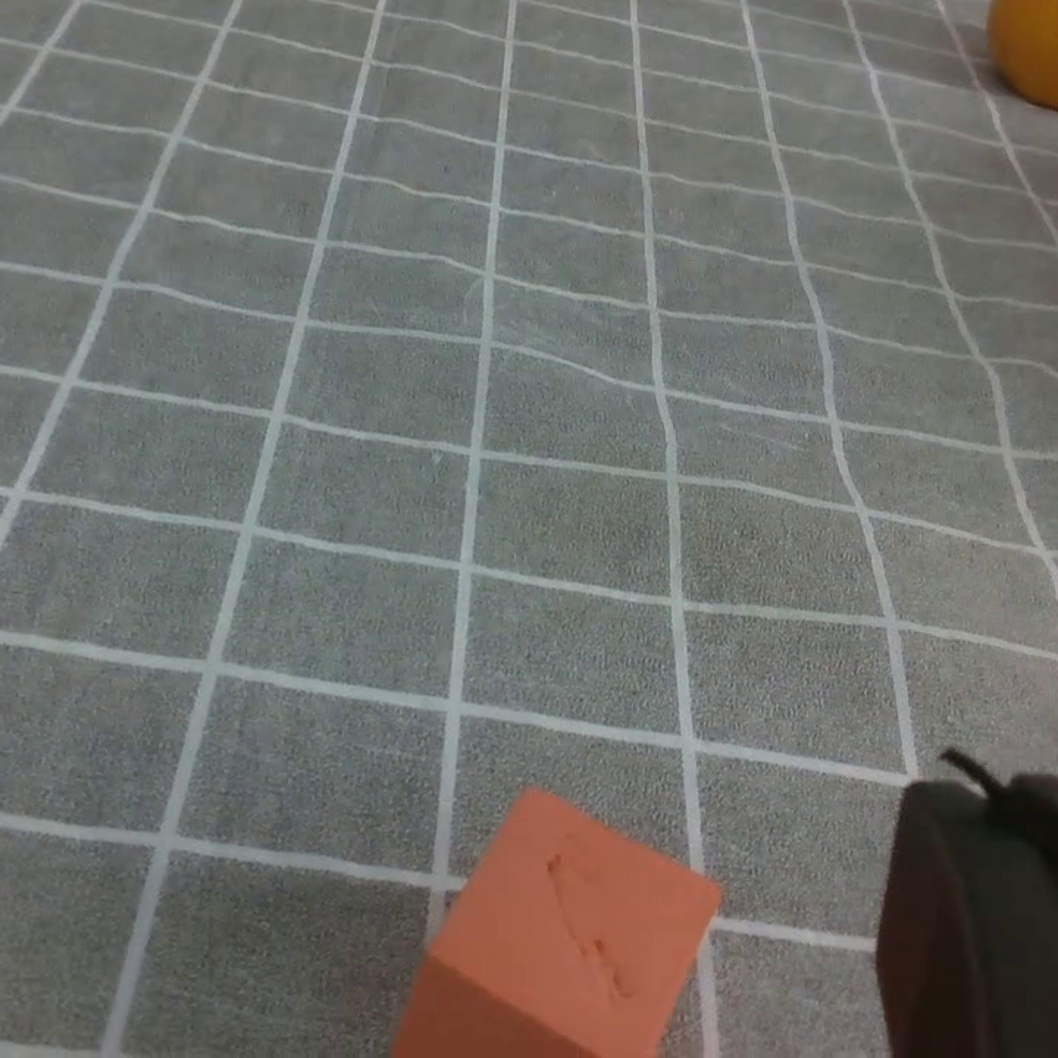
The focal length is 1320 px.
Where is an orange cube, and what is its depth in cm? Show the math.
Position in the image: (562, 949)
Edges: (449, 915), (671, 1011)
Apparent size = sqrt((671 - 449)**2 + (1011 - 915)**2) = 242 px
Physical size ~ 3.4 cm
Depth = focal length * physical size / apparent size = 1320 * 3.4 / 242 = 18.5 cm
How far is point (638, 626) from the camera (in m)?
0.287
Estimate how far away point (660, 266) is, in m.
0.398
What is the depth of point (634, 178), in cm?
43.6
